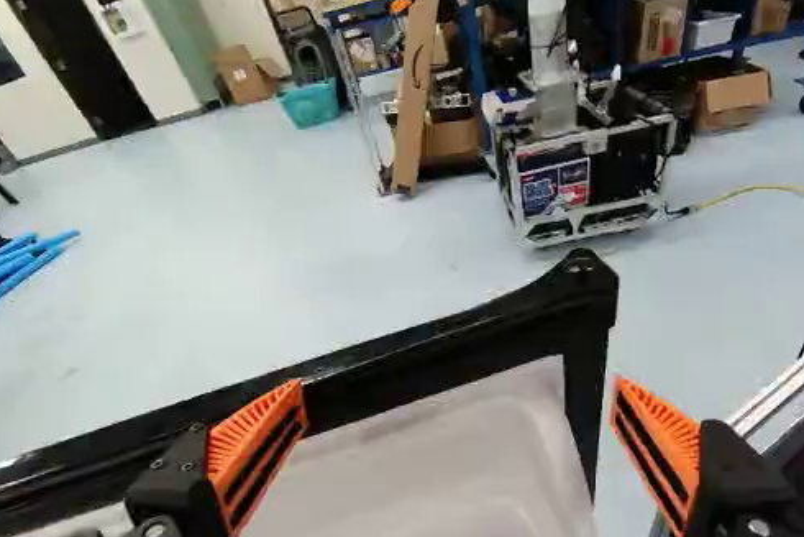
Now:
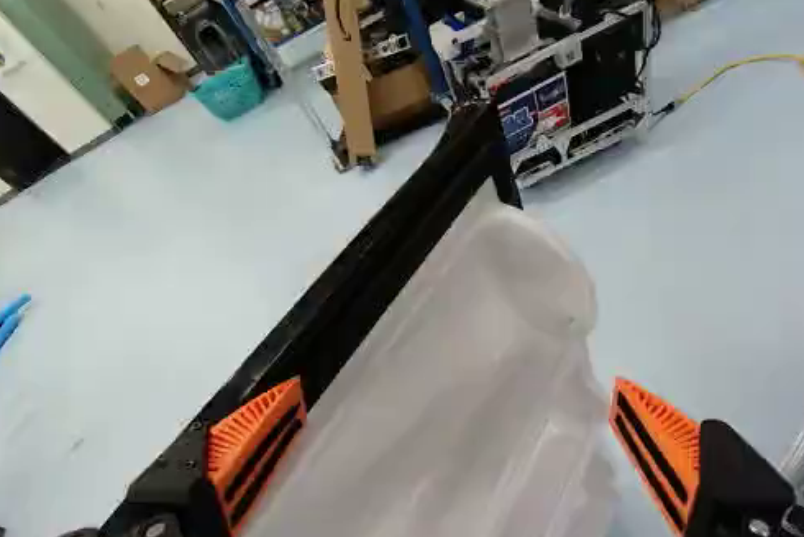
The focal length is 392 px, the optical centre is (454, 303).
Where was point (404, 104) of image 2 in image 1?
[452, 151]
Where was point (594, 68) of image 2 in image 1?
[616, 160]
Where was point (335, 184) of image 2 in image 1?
[371, 206]
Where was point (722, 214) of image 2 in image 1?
[703, 316]
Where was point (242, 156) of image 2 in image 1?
[301, 161]
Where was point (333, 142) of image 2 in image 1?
[383, 167]
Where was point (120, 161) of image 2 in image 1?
[198, 138]
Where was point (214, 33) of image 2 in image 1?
[312, 52]
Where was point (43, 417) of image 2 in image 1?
[52, 340]
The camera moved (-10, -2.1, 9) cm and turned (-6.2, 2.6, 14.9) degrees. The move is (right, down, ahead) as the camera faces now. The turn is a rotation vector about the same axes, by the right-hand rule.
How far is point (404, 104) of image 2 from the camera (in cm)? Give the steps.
Match in image 1: (452, 151)
Lens distortion: small
With the camera's turn undone = (452, 151) rotated by (6.2, -2.6, -14.9) degrees = (387, 108)
Shift in x = 387 - 404 = -17 px
Pixels from centre = 387 - 454 = -67 px
Depth = (focal length * move right - pixels from centre * move ahead) / shift = (392 * (-10) - (-67) * 9) / (-17) = (-3920 - (-603)) / (-17) = -3317 / (-17) = 195.1 cm
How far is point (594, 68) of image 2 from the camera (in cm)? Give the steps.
Match in image 1: (616, 160)
Lens distortion: small
With the camera's turn undone = (616, 160) rotated by (6.2, -2.6, -14.9) degrees = (555, 76)
Shift in x = 555 - 594 = -39 px
Pixels from centre = 555 - 454 = 101 px
Depth = (focal length * move right - pixels from centre * move ahead) / shift = (392 * (-10) - 101 * 9) / (-39) = (-3920 - 909) / (-39) = -4829 / (-39) = 123.8 cm
